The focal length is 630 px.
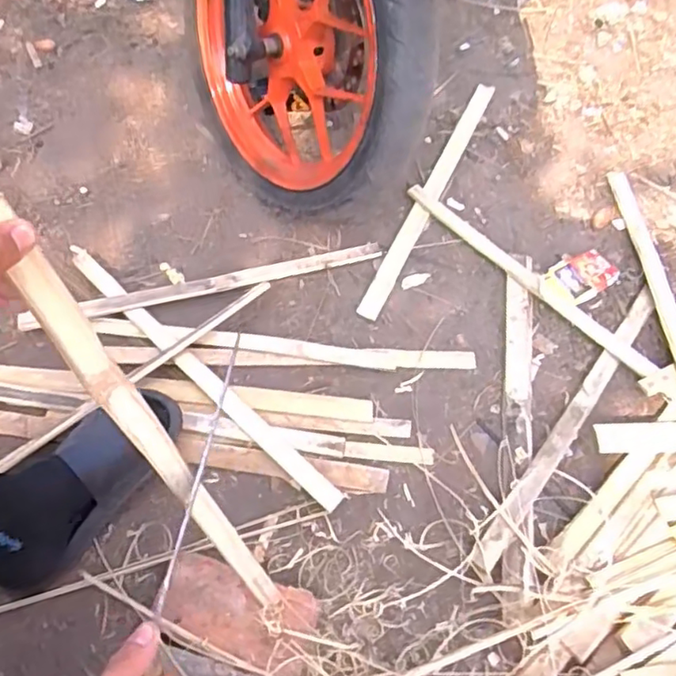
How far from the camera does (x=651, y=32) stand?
4.405 ft

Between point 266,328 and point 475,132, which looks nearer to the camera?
point 266,328

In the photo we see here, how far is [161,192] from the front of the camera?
1.021 metres

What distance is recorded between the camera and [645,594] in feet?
2.303

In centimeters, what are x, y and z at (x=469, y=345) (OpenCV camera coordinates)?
(19.0, 1.1, 90.5)

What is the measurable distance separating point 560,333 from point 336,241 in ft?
1.202

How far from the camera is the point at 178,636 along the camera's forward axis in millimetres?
652

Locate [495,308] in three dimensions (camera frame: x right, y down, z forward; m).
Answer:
(0.235, -0.044, 0.936)

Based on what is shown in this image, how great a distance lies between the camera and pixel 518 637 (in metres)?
0.712

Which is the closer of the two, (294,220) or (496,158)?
(294,220)

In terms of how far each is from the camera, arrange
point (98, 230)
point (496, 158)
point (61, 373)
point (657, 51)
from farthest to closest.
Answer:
1. point (657, 51)
2. point (496, 158)
3. point (98, 230)
4. point (61, 373)

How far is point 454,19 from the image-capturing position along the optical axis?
4.312 ft

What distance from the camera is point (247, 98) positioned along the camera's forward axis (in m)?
1.000

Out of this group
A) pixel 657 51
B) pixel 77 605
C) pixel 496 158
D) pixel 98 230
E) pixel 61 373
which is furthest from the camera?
pixel 657 51

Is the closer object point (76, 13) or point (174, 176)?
point (174, 176)

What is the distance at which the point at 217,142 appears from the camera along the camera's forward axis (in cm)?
105.2

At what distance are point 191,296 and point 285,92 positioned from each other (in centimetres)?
32.6

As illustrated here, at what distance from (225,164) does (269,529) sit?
1.982 ft

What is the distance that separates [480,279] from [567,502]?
35.2 cm

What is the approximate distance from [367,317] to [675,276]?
49.2 cm

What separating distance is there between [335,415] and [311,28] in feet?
1.684

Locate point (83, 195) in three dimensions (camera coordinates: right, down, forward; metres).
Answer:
(-0.409, -0.230, 1.006)

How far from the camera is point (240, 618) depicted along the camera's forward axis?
0.673 m
